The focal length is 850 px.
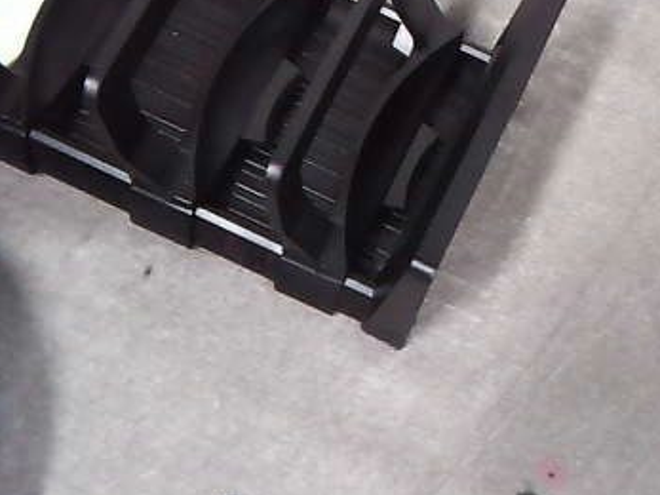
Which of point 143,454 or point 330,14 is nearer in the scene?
point 143,454

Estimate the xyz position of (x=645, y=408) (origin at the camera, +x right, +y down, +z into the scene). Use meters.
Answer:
(0.114, 0.058, 0.300)

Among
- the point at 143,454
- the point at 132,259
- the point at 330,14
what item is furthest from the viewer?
the point at 330,14

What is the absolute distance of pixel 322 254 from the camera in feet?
0.948

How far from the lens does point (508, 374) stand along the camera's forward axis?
30.3 cm

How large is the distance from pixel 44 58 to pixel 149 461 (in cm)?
14.0

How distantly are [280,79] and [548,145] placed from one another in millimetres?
106

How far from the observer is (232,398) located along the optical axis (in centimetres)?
29.7

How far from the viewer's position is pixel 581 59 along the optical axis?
34.9 centimetres

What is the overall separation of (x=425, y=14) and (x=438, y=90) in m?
0.028

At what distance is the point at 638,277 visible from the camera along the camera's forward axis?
1.042 ft

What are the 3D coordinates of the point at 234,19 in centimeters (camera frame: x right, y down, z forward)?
(-3.5, -8.5, 33.2)

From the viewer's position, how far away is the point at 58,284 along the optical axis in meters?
0.309

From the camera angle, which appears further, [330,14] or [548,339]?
[330,14]

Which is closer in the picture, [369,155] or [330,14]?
[369,155]

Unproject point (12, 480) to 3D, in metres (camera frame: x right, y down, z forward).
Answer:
(-0.105, 0.077, 0.285)

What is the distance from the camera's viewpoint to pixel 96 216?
0.318 meters

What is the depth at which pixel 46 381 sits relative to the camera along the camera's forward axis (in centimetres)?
29.7

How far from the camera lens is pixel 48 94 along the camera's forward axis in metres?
0.306

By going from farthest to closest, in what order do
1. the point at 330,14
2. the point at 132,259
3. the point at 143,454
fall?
the point at 330,14
the point at 132,259
the point at 143,454

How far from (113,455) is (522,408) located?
0.142m

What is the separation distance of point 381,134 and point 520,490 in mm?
134

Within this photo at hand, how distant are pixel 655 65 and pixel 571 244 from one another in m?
0.088
